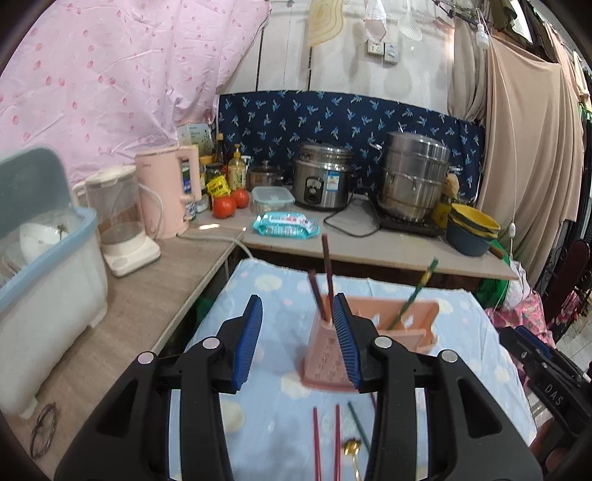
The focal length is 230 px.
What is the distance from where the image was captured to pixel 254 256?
674 mm

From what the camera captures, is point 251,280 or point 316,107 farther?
point 316,107

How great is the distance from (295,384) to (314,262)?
0.408m

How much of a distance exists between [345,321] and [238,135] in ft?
4.022

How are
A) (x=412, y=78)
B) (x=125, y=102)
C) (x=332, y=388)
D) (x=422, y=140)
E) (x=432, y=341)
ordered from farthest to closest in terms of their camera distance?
(x=412, y=78) > (x=422, y=140) > (x=125, y=102) > (x=332, y=388) > (x=432, y=341)

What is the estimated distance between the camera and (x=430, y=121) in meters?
0.897

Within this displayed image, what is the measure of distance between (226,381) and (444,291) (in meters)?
0.672

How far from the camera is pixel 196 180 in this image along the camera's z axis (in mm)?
556

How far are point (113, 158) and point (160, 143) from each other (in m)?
0.255

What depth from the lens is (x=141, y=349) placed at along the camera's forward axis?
262 millimetres

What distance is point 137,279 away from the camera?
401 millimetres

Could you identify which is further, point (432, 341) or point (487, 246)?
point (487, 246)

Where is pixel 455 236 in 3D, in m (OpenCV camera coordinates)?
(0.612, -0.015, 0.723)

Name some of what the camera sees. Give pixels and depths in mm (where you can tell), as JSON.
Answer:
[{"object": "steel steamer pot", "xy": [414, 174], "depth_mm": 705}, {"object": "pink kettle", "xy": [166, 192], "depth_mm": 519}, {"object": "counter", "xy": [333, 244]}, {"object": "rice cooker", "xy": [322, 179], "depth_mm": 844}]

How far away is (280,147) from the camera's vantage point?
43.86 inches

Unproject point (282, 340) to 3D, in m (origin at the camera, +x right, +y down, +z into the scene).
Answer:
(-0.025, 0.177, 0.376)

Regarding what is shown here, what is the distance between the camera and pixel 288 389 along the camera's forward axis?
29.0 centimetres

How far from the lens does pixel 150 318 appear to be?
32.1cm
